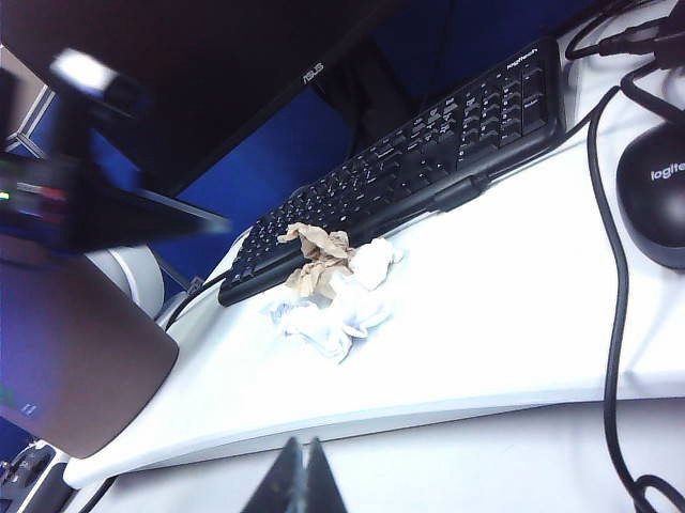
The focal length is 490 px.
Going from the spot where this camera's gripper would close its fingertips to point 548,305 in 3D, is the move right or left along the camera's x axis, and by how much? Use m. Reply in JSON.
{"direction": "right", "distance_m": 0.108}

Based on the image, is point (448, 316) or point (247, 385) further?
point (247, 385)

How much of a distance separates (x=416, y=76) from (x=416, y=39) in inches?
1.67

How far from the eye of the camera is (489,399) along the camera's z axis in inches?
9.26

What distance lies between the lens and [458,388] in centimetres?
24.4

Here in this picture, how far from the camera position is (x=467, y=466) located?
0.271 m

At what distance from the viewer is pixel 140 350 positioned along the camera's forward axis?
1.777ft

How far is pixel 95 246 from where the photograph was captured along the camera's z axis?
0.311m

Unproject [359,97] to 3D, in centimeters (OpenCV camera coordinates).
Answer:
(1.2, -17.5, 54.3)

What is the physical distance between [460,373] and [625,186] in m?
0.117

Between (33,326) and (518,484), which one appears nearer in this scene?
(518,484)

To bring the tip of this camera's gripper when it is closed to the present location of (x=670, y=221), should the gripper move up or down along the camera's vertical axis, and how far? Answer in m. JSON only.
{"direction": "up", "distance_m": 0.050}

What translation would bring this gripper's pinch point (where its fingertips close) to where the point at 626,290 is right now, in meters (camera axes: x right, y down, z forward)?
(0.125, -0.022, 0.109)

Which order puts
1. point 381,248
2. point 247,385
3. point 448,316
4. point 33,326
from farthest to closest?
point 33,326 > point 247,385 > point 381,248 > point 448,316

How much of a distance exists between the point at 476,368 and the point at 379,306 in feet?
0.298

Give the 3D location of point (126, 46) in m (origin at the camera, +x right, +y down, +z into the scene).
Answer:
(-0.242, -0.228, 0.534)

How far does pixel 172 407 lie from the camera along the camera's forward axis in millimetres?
484

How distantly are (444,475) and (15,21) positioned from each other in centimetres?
65.0

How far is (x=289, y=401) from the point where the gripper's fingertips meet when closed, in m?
0.258

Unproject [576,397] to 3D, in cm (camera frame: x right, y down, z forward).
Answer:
(9.7, 6.0, 20.8)

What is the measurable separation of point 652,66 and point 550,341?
0.743ft

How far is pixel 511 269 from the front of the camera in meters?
0.282

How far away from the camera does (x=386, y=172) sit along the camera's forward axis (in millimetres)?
478

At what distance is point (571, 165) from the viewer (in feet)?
1.052

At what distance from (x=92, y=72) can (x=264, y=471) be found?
0.315 metres

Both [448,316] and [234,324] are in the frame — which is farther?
[234,324]

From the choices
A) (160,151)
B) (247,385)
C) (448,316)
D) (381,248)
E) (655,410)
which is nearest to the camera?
(655,410)
